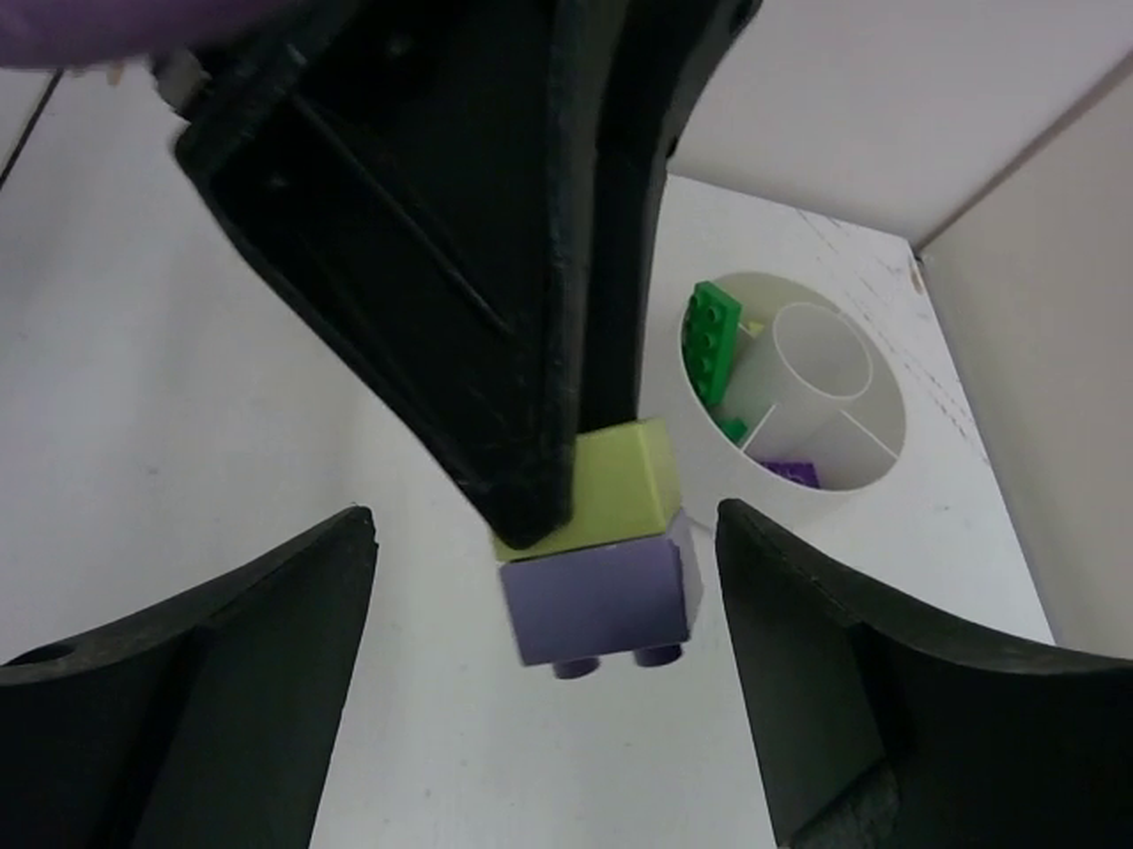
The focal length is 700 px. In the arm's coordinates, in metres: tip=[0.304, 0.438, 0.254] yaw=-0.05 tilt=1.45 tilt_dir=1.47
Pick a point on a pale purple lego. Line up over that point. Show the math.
Pale purple lego: at (585, 605)
Going straight down, the gripper lands at: (545, 519)
Offset right in the image ~ 0.001 m
Offset up in the image ~ -0.024 m
Image right, in the arm's axes = (cos(yaw), sin(yaw)) = (cos(-0.05), sin(-0.05)) = (0.999, -0.050)
Image up, in the arm's axes = (-sin(yaw), cos(yaw)) = (0.050, 0.999)
Move = offset right * image right + offset up * image up = 0.001 * (0.999, -0.050) + (-0.024) * (0.050, 0.999) = (0.000, -0.024) m
Target = tip + move = (0.304, 0.438) + (0.000, -0.024) = (0.304, 0.414) m
Length of the move = sqrt(0.000**2 + (-0.024)**2) = 0.024 m
Already lined up (within 0.02 m)? 0.024 >= 0.02, so no
